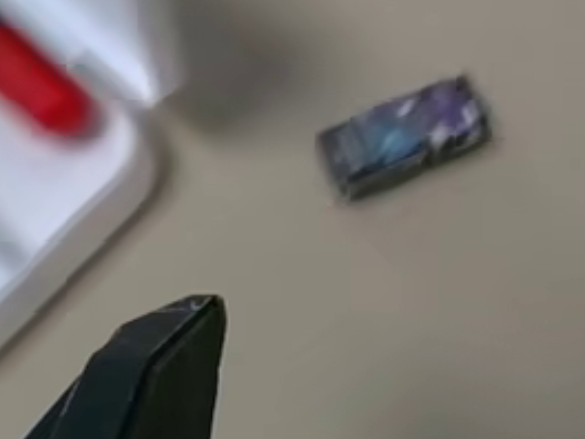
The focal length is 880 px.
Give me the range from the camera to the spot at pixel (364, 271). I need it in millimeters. Roughly 220 mm from the viewpoint.
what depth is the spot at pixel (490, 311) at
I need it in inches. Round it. 8 in from the camera.
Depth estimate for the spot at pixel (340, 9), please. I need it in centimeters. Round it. Somewhere near 25 cm.
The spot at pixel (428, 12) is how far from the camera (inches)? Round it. About 10 in.
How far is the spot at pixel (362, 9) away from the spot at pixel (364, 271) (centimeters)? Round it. My estimate is 8 cm.
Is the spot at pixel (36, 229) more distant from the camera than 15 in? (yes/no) no
